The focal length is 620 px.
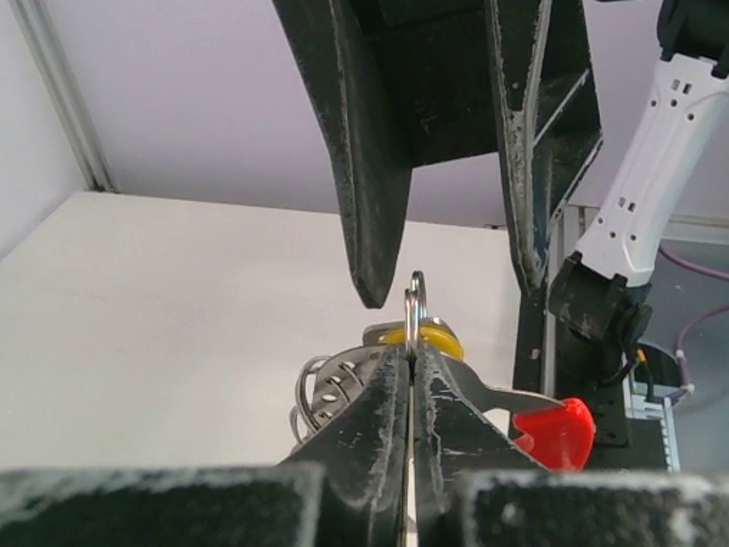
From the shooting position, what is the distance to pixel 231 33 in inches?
33.32

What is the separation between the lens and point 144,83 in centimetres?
93.2

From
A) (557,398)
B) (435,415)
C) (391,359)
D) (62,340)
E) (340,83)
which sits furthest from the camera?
(62,340)

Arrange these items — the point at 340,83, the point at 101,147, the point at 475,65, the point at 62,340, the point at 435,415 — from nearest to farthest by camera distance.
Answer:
the point at 435,415 → the point at 340,83 → the point at 475,65 → the point at 62,340 → the point at 101,147

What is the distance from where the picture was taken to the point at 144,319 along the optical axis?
776 mm

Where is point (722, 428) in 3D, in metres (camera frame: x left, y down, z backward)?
(-0.359, 0.155, -0.583)

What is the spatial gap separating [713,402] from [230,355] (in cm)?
52.8

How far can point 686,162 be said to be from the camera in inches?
19.06

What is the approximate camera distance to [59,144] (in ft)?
3.24

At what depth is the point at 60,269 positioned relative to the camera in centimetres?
86.5

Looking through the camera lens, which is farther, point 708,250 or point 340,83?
point 708,250

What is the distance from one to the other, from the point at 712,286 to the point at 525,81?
2.348 ft

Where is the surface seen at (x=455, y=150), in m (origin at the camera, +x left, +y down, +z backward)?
(-0.033, -0.043, -0.216)

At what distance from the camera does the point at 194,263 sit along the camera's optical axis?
2.796 feet

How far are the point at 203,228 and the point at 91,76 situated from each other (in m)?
0.28

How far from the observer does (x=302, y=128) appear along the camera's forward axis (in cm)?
91.2

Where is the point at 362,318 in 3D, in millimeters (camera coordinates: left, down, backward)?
(0, 54, -748)

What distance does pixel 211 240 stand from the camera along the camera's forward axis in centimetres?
89.1

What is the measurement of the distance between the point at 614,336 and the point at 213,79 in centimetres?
65.3

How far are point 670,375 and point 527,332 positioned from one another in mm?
163

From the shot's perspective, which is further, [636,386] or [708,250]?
[708,250]

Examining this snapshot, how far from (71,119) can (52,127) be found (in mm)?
30
